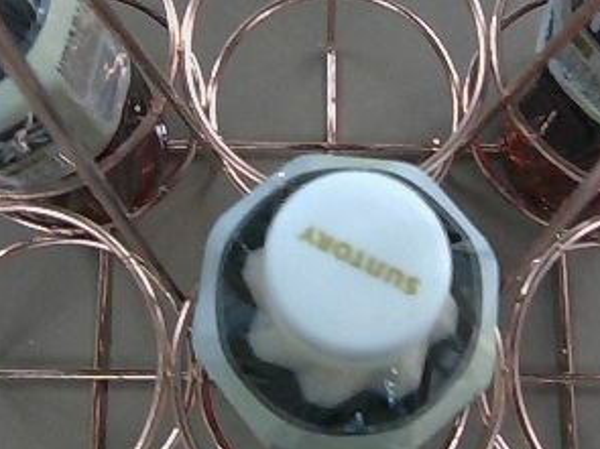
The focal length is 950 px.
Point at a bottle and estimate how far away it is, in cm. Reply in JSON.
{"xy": [346, 311], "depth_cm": 15.6}
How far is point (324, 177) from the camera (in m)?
0.161
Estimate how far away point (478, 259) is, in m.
0.186
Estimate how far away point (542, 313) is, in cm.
35.7
